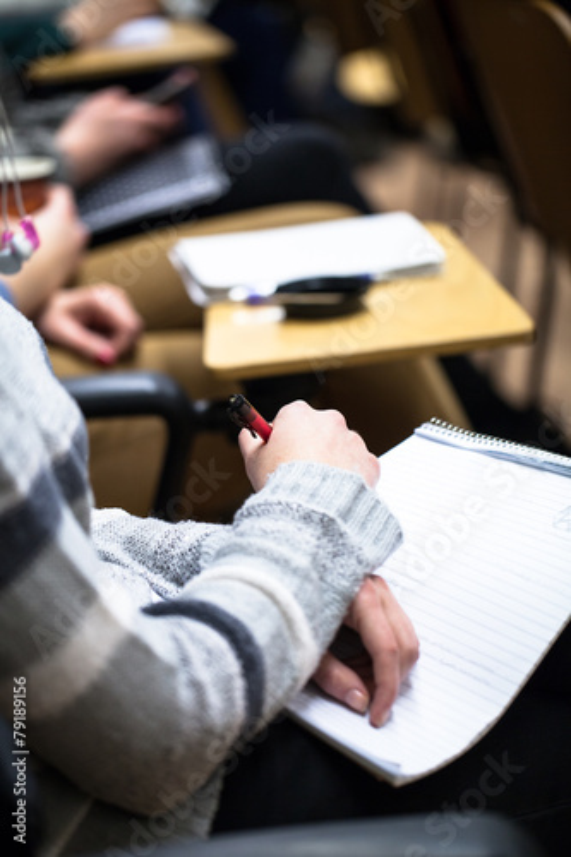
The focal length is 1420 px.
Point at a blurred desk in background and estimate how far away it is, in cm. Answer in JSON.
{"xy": [374, 326], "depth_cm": 130.1}
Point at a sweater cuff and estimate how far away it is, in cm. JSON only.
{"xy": [336, 504], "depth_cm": 97.4}
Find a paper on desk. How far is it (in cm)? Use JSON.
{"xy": [304, 256], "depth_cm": 143.0}
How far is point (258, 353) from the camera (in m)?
1.279
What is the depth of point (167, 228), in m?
1.822
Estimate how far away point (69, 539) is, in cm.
90.0
